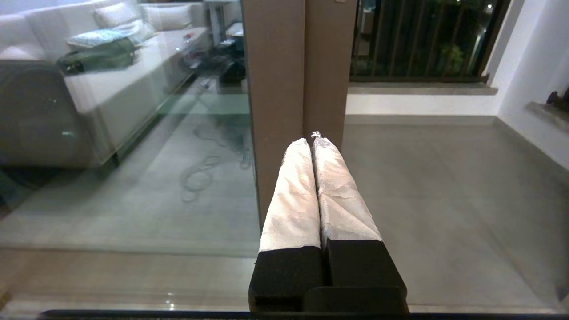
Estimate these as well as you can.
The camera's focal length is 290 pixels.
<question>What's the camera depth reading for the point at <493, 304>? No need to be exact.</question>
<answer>about 109 centimeters</answer>
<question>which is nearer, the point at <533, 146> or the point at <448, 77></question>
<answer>the point at <533, 146></answer>
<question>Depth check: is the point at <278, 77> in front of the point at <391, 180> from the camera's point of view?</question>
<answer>yes</answer>
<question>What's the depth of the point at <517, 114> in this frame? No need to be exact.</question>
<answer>about 206 centimeters</answer>
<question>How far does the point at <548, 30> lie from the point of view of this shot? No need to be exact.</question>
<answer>about 180 centimeters</answer>
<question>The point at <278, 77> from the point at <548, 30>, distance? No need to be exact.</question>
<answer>about 225 centimeters</answer>
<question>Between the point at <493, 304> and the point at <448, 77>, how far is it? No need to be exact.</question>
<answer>about 177 centimeters</answer>
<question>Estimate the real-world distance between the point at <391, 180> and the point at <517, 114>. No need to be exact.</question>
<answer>about 122 centimeters</answer>
